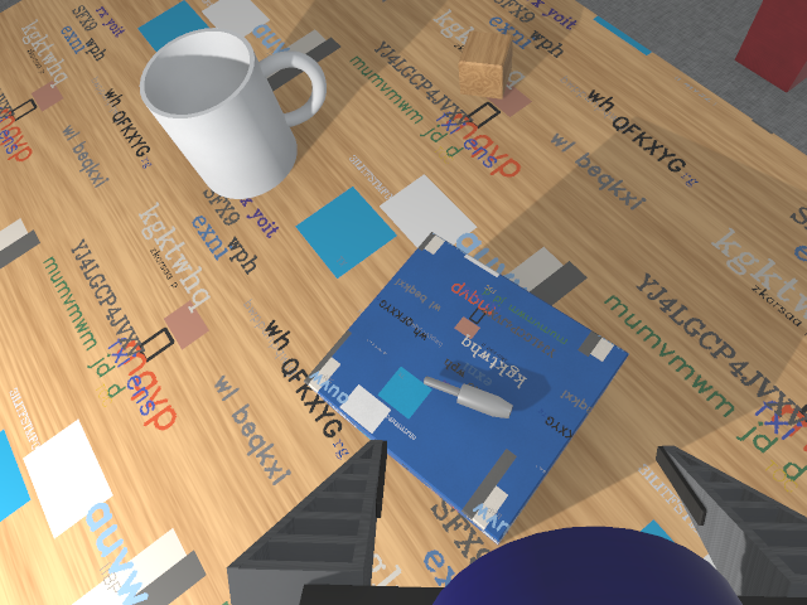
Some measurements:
wrist cam says up or down from the gripper's centerline for the cube near (x=486, y=64)? up
By how much, and which way, is the mug near (x=241, y=126) off to the side of the gripper in m? No need to be exact. 0.14 m left
Gripper aimed at the plug near (x=474, y=398), within 0.02 m? (Y/N) N
to reach the surface at (x=695, y=410) do the jaws go right? (Y/N) Y
the move, not forward, that aims the claw at the surface at (x=452, y=154) in m? No need to be exact. 0.01 m left, then 0.06 m up
